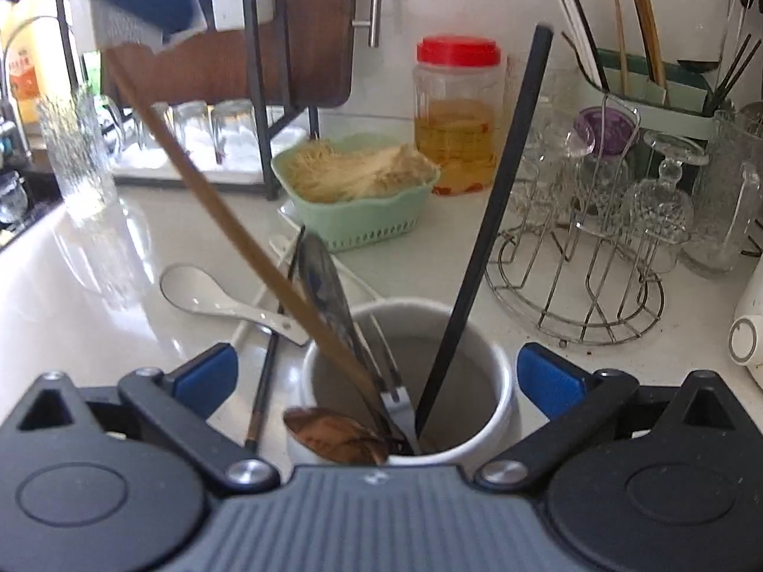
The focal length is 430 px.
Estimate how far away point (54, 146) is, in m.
0.413
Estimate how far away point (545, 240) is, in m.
0.396
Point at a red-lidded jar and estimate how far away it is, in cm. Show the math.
Position in the image: (458, 114)
Endpoints: (414, 115), (501, 115)
Span in the image = 501 - 414 = 87 px
Real span ≈ 9.6 cm
Distance from the camera = focal length * real span / span in the image = 430 * 9.6 / 87 = 47.4 cm
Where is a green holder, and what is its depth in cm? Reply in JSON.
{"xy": [660, 85], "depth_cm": 36.0}
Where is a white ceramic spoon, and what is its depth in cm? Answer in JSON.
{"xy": [207, 295], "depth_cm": 33.8}
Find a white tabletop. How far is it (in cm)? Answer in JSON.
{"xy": [78, 326], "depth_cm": 30.5}
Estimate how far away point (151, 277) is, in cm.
36.2
